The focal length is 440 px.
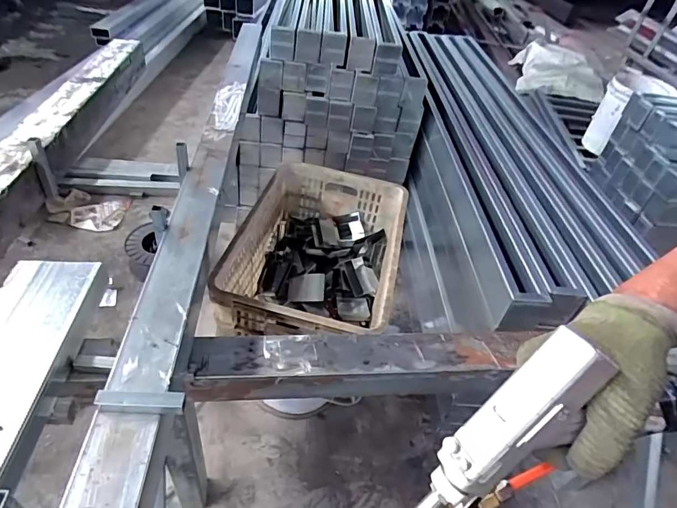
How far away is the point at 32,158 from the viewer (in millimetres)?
857

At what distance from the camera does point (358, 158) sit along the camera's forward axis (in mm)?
1614

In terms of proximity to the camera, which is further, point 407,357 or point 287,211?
point 287,211

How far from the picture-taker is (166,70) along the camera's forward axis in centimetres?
257.6

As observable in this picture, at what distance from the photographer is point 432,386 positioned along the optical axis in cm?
78.8

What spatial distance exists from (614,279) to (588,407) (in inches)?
73.89

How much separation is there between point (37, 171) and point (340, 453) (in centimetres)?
105.0

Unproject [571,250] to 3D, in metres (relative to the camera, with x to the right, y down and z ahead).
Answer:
(1.015, -0.016, 1.979)

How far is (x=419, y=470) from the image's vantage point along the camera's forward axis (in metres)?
1.292

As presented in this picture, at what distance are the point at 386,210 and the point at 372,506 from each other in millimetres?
796

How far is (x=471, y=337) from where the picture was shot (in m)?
0.805

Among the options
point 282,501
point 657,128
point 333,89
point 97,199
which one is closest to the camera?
point 282,501

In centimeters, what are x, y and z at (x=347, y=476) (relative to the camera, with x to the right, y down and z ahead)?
(2.2, 62.5, 123.2)

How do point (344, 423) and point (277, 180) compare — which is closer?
point (277, 180)

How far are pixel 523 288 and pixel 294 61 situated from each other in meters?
1.385

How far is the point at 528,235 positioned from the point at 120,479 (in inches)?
74.55

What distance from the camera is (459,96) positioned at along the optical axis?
206.6 cm

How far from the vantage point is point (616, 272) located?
1.960 m

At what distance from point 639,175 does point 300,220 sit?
1344 mm

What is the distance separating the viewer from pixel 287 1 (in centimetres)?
192.7

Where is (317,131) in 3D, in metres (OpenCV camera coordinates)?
(-0.079, -0.445, 1.578)

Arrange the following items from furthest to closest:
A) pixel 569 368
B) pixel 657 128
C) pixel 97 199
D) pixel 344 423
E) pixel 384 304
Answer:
pixel 97 199
pixel 657 128
pixel 344 423
pixel 384 304
pixel 569 368

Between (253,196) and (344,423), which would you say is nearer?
(344,423)
